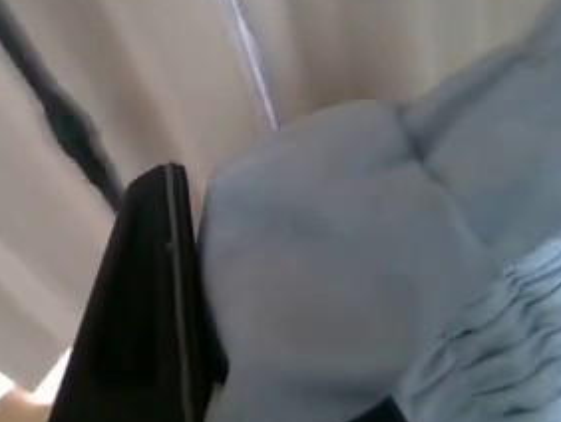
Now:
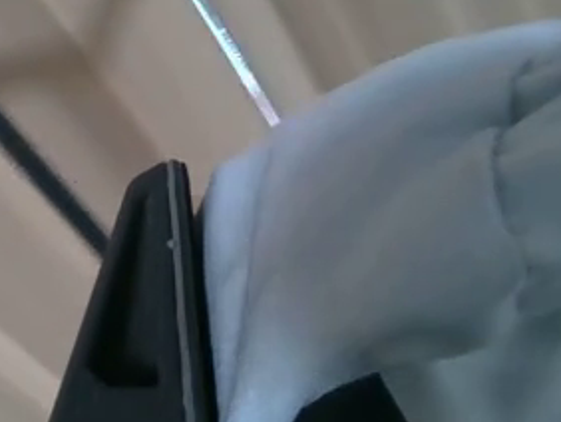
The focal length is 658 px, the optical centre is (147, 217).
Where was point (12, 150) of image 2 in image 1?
out of view
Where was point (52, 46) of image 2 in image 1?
out of view
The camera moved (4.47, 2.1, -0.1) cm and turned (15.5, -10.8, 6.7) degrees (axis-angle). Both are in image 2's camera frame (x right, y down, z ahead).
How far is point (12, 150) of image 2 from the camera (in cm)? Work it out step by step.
In image 1: out of view, so can't triangulate
Depth: about 45.7 cm
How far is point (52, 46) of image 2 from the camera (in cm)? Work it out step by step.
In image 1: out of view, so can't triangulate
Depth: about 63.0 cm
